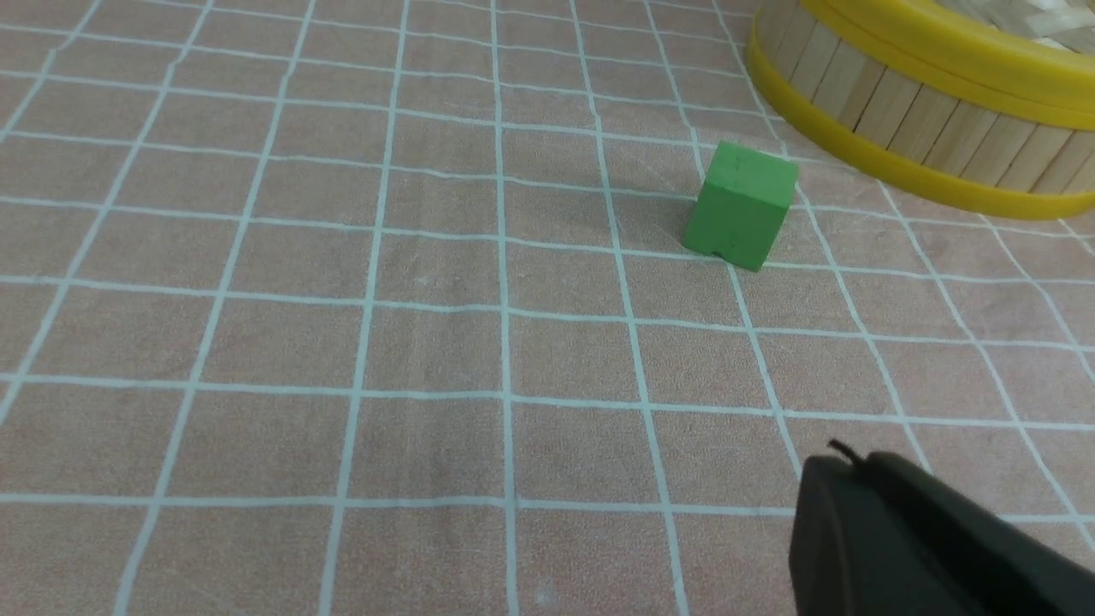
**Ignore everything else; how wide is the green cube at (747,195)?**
~1.3 inches

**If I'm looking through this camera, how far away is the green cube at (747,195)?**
~11.8 inches

